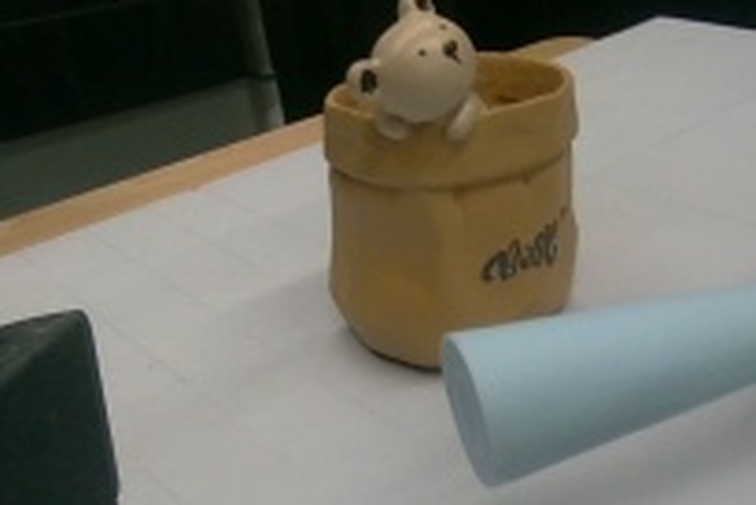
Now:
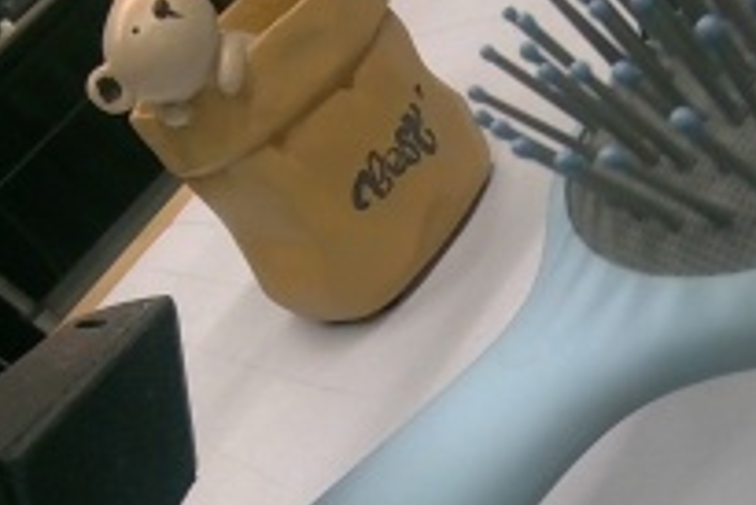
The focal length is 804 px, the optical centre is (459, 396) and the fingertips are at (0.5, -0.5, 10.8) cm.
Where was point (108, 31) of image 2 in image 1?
[387, 38]
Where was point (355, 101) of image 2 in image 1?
[524, 195]
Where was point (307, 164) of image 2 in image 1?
[468, 223]
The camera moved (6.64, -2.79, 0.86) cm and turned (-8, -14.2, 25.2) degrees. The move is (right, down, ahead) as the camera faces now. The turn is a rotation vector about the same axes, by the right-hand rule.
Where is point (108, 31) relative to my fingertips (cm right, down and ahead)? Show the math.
In image 1: (387, 38)
Lens distortion: small
Corrected for the turn = (387, 38) rotated by (8, 14.2, -25.2) degrees = (403, -70)
Parallax in x = 403 - 108 = 295 px
Pixels from centre = 403 - 459 = -56 px
Depth = (focal length × move right - pixels from centre × move ahead) / parallax = (804 × 6.64 - (-56) × 0.86) / 295 = (5338.56 - (-48.16)) / 295 = 5386.72 / 295 = 18.3 cm
Right of the camera = (x - centre x) × depth / focal length = (108 - 459) × 18.3 / 804 = -8.0 cm
Down from the camera = (y - centre y) × depth / focal length = (31 - 396) × 18.3 / 804 = -8.3 cm
From the fingertips = (right, down, depth) - fingertips = (-8.0, -8.3, 18.3) - (0.5, -0.5, 10.8) = (-8.5, -7.8, 7.5) cm
Between the fingers? no
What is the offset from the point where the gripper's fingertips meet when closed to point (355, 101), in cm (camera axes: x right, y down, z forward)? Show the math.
In image 1: (524, 195)
Lens distortion: small
Corrected for the turn = (524, 195) rotated by (8, 14.2, -25.2) degrees = (606, 8)
Parallax in x = 606 - 355 = 251 px
Pixels from centre = 606 - 459 = 147 px
Depth = (focal length × move right - pixels from centre × move ahead) / parallax = (804 × 6.64 - 147 × 0.86) / 251 = (5338.56 - 126.42) / 251 = 5212.14 / 251 = 20.8 cm
Right of the camera = (x - centre x) × depth / focal length = (355 - 459) × 20.8 / 804 = -2.7 cm
Down from the camera = (y - centre y) × depth / focal length = (101 - 396) × 20.8 / 804 = -7.6 cm
From the fingertips = (right, down, depth) - fingertips = (-2.7, -7.6, 20.8) - (0.5, -0.5, 10.8) = (-3.2, -7.1, 10.0) cm
Between the fingers? no
